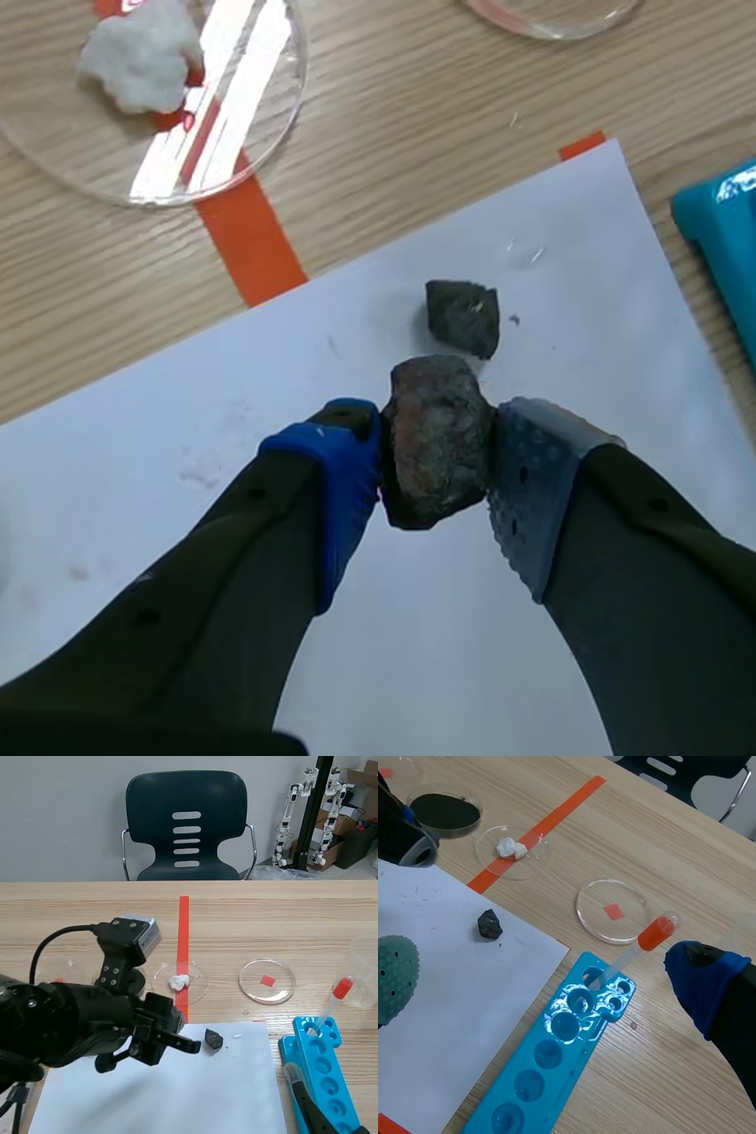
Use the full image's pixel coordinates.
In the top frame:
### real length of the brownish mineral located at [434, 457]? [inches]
1.4

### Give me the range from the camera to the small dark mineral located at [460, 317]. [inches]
7.4

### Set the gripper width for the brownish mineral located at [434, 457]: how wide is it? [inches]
0.9

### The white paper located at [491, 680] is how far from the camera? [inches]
7.9

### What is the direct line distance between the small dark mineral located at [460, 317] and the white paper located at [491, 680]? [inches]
4.3

